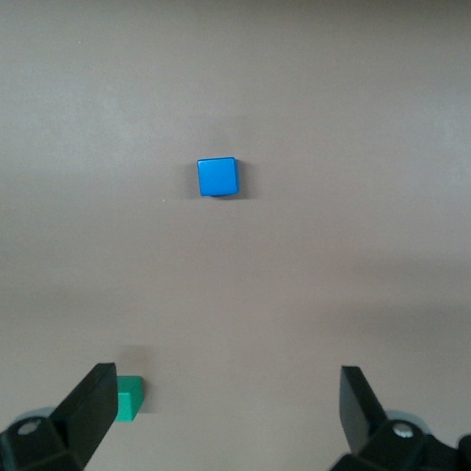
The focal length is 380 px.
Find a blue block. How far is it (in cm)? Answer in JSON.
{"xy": [219, 181], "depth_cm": 51.2}
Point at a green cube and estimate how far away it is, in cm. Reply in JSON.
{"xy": [130, 385], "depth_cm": 59.6}
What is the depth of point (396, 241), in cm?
57.0
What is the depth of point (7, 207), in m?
0.573
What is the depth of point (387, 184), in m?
0.556
